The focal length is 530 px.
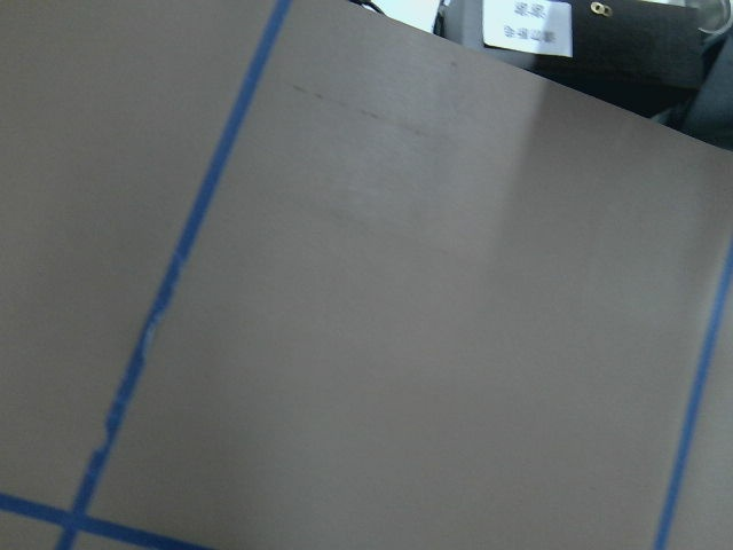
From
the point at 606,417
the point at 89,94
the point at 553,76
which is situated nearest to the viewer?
the point at 89,94

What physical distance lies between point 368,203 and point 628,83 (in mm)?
249

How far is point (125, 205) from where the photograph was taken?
0.36 metres

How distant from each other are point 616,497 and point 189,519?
30.4 centimetres

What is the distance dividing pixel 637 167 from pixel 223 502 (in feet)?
1.30

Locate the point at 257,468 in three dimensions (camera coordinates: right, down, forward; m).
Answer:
(-0.074, 0.130, 0.354)

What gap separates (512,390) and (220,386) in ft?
0.68

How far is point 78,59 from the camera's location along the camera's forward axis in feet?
1.19

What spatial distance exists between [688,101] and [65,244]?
50.6 centimetres

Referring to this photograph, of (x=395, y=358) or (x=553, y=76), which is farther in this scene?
(x=553, y=76)

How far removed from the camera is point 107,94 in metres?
0.36

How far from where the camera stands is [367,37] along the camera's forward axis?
396mm

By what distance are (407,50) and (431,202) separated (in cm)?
11.7

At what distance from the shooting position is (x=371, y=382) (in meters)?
0.37

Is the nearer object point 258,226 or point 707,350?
point 258,226

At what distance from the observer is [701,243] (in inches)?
16.69

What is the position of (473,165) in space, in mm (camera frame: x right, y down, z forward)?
(80, -81, 400)

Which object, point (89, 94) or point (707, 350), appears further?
point (707, 350)

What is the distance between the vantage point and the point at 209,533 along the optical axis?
0.34 m

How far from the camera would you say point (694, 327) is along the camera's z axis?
0.42 m

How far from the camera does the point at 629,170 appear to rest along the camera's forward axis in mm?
420

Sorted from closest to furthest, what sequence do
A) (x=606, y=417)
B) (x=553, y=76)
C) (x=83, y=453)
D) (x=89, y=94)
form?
(x=83, y=453)
(x=89, y=94)
(x=606, y=417)
(x=553, y=76)

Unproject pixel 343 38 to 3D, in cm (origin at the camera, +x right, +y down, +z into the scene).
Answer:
(-1.8, -17.4, 39.3)
